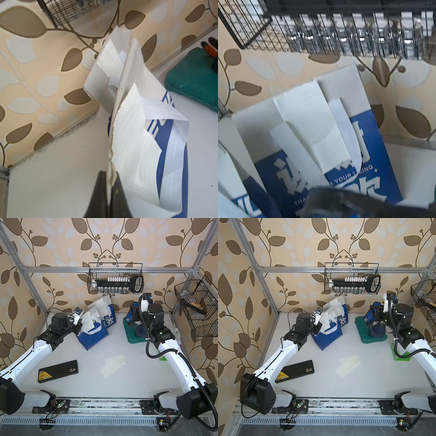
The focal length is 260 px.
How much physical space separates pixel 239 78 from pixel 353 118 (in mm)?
465

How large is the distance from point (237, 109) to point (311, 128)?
0.524 m

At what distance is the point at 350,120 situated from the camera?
1.391 feet

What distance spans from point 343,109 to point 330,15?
0.156 m

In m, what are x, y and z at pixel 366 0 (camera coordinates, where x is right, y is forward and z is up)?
(0.043, 0.265, 0.108)

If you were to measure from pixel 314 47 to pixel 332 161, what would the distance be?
192 millimetres

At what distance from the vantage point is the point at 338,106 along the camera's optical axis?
16.32 inches

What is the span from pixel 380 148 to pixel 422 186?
13.4 cm

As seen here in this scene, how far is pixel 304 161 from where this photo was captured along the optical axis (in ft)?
1.497

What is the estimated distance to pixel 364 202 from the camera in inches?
2.79

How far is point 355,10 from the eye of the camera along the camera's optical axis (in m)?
0.278

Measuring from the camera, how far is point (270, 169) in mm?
455

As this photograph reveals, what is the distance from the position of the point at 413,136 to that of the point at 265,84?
0.413m

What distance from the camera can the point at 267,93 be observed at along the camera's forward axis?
0.764 meters

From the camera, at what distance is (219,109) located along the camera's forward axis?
0.931m

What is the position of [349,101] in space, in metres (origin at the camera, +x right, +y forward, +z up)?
(0.039, 0.416, 0.013)

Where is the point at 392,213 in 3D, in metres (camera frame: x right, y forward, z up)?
(0.017, 0.068, -0.024)

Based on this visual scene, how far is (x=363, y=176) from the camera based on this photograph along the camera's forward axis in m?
0.462
